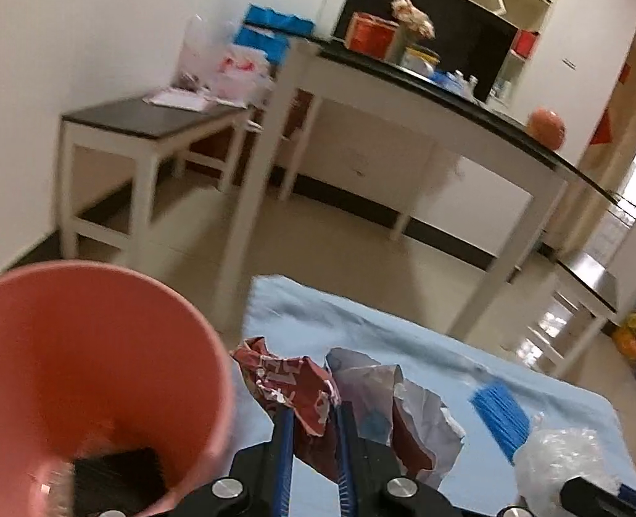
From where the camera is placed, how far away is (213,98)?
4.550 feet

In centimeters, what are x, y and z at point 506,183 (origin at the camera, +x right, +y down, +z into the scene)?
(102.1, -44.0, 188.3)

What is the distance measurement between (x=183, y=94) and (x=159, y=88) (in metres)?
0.104

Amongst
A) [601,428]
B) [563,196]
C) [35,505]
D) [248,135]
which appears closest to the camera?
[35,505]

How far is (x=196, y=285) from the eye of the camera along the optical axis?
112.7 centimetres

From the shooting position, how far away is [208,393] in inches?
9.13

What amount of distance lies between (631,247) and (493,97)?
1701mm

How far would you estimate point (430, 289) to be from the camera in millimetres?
1658

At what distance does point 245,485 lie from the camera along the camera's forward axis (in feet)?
0.234

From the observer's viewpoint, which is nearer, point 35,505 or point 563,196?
point 35,505

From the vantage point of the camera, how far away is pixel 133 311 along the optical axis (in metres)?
0.278

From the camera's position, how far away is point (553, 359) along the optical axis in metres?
1.300

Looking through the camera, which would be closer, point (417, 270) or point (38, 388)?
point (38, 388)

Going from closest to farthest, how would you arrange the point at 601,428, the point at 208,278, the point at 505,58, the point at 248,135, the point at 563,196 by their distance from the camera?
the point at 601,428 → the point at 208,278 → the point at 505,58 → the point at 248,135 → the point at 563,196

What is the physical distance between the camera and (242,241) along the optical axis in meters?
0.869

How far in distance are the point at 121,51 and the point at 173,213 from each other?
697 mm

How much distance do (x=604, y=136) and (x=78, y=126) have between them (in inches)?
149.67

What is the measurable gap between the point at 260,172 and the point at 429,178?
4.446 feet

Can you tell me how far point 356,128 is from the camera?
6.029 feet

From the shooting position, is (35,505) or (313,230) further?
(313,230)

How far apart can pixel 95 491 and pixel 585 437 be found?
0.400 m

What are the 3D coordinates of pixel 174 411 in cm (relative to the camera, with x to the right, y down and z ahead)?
(-12.1, 12.5, 28.3)

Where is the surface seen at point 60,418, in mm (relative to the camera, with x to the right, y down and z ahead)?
(-265, 152, 297)
